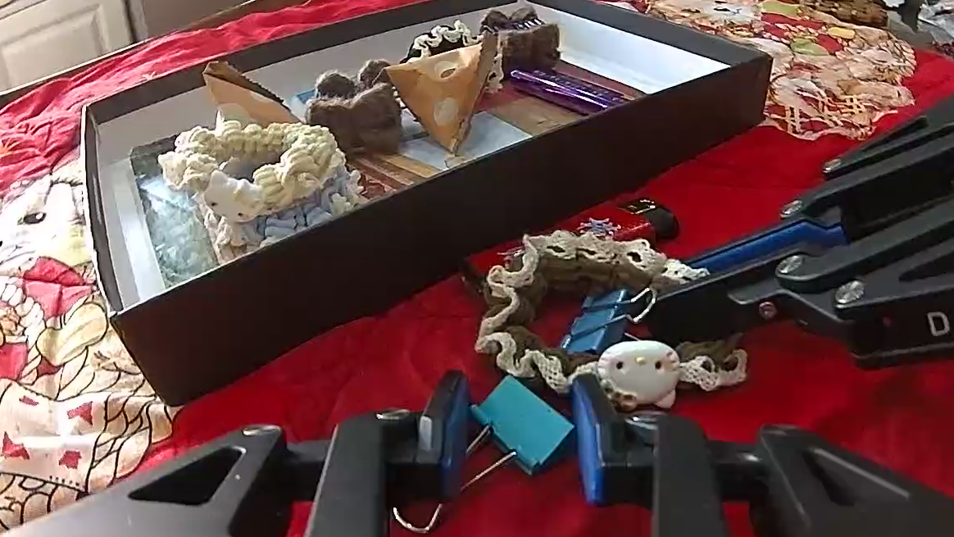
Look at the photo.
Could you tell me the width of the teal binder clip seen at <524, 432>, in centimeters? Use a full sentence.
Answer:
The width across the teal binder clip seen at <524, 432> works out to 1.7cm.
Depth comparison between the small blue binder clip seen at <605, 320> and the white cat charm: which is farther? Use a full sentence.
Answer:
Depth comparison of the small blue binder clip seen at <605, 320> and the white cat charm: the farther is the small blue binder clip.
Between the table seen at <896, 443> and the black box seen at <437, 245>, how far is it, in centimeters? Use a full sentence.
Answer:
The estimated distance from the table to the black box is 15.9cm.
